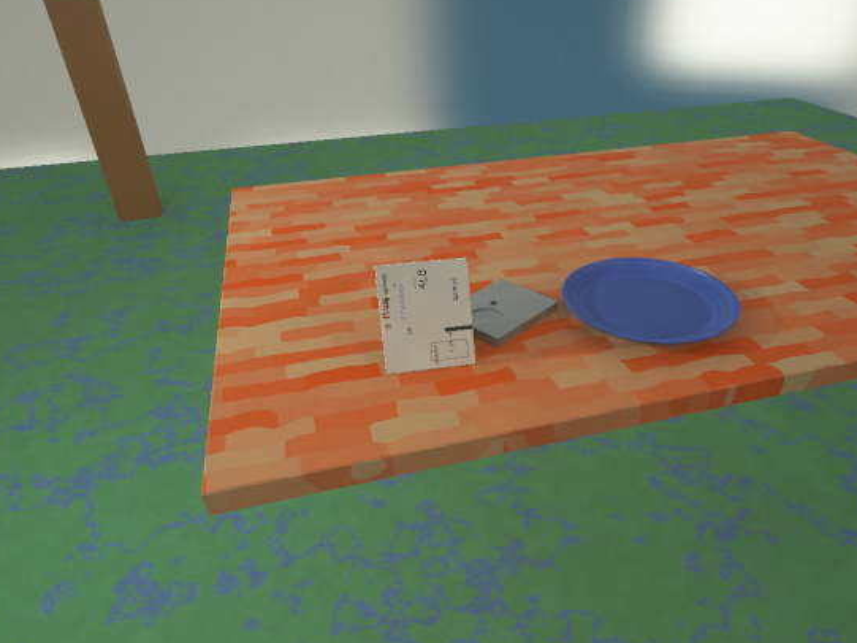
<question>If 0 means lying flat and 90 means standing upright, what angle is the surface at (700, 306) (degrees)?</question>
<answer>2 deg.</answer>
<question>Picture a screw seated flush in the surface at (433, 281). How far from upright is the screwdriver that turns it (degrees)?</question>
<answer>67 deg.</answer>
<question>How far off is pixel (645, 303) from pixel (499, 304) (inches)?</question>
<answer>7.4 inches.</answer>
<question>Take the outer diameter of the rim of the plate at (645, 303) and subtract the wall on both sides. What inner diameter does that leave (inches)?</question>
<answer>8.3 inches.</answer>
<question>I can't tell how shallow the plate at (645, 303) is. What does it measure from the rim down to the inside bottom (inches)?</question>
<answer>0.6 inches.</answer>
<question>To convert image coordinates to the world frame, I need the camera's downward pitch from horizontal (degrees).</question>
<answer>32 deg.</answer>
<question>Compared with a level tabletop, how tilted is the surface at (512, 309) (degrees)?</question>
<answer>1 deg.</answer>
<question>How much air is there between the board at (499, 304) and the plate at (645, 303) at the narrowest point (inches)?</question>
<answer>0.3 inches.</answer>
